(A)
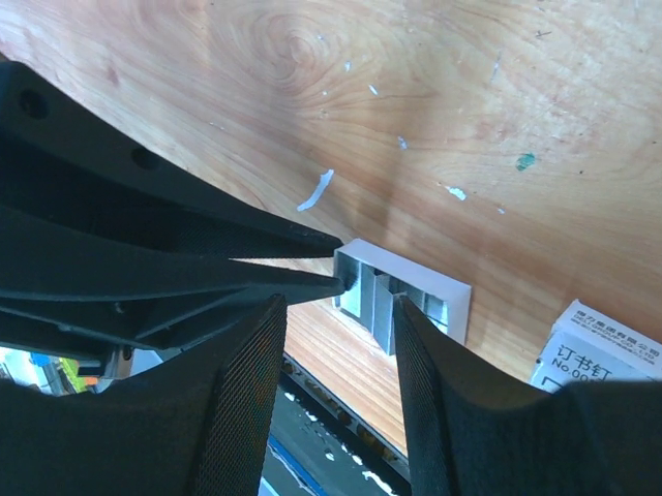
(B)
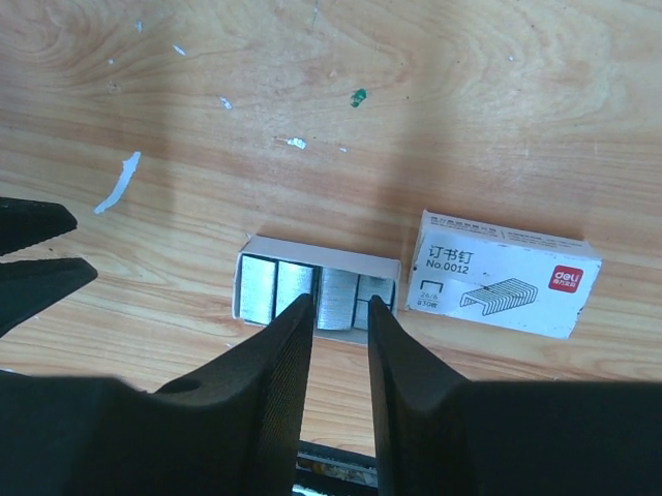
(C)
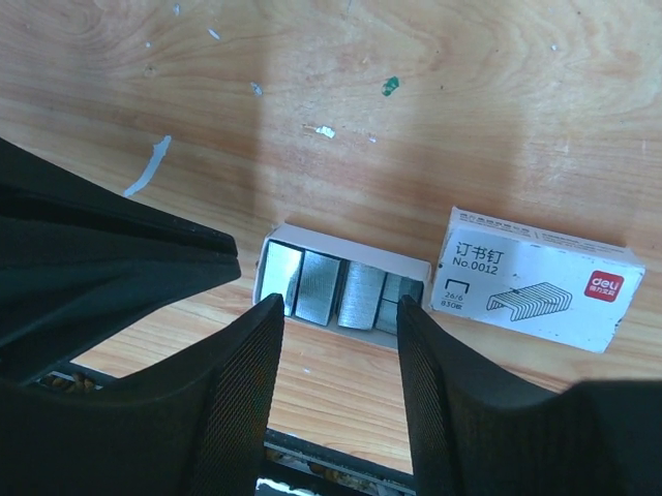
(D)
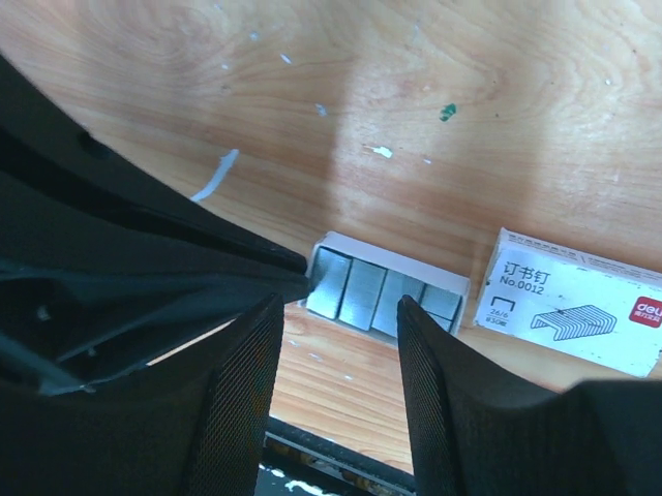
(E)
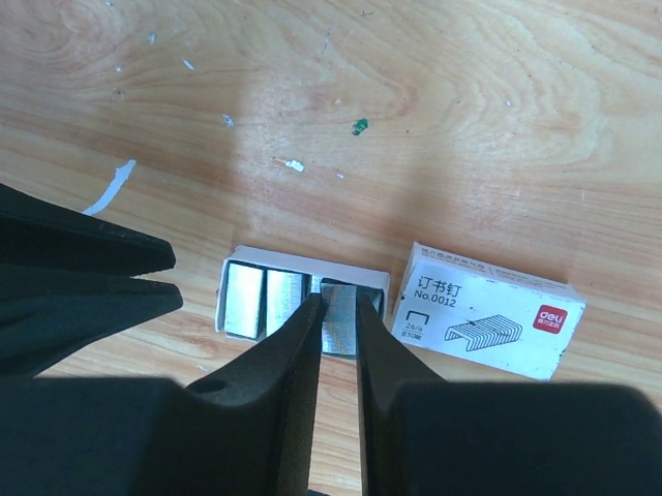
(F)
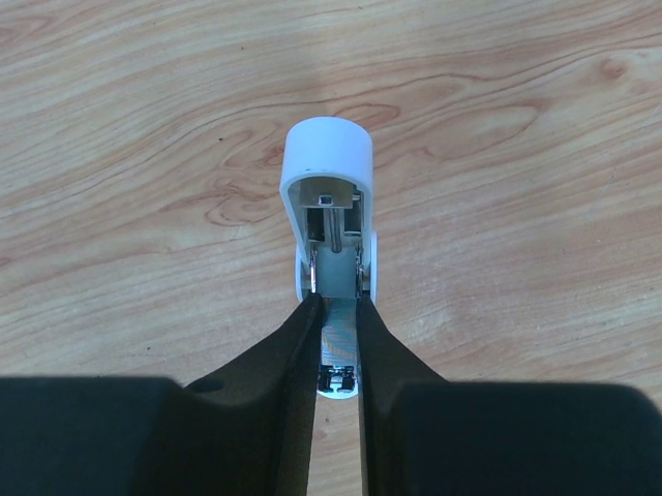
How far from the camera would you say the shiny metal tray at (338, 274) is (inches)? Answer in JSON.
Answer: {"value_in": 6}
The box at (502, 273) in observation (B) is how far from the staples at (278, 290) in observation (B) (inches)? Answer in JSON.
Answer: {"value_in": 3}
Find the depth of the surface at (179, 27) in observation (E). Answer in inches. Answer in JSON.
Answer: {"value_in": 6}
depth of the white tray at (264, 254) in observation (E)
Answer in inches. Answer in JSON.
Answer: {"value_in": 6}
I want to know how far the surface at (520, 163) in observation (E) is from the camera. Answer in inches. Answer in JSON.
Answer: {"value_in": 5}
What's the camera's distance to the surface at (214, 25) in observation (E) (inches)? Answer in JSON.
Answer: {"value_in": 6}
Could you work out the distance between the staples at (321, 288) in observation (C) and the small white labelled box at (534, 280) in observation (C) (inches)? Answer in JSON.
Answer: {"value_in": 3}
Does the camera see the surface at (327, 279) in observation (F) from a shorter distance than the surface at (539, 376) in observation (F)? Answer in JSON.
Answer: {"value": true}
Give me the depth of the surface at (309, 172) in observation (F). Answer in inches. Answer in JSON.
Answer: {"value_in": 4}
